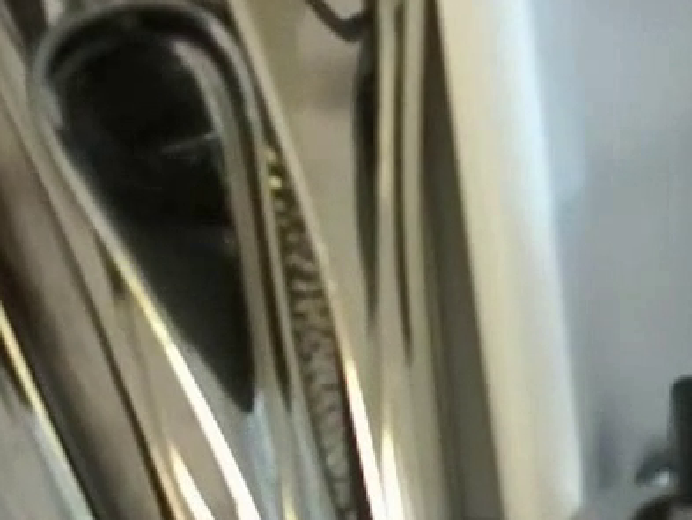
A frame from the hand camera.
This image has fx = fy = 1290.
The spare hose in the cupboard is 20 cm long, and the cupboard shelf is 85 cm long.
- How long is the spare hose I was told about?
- The spare hose is 20 cm long.
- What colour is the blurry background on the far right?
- It is a pale bluish grey.
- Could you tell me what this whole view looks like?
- It's a blurry close-up of shiny, reflective surfaces with long streaks running down the picture. A dark shape with a rounded top and a pointed bottom stands out on the left, while the right side is a soft, pale background.
- Out of the point at (307, 212) and the point at (500, 150), which is closer in?
- The point at (500, 150).
- Let me check the distance from the point at (500, 150) to the point at (131, 408). Use centimeters.
- 6.1 centimetres.
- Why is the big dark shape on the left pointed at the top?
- It's actually rounded at the top and narrows to a point at the bottom.
- Tell me the distance from the viewpoint to the point at (412, 110). Use centimeters.
- 14.6 centimetres.
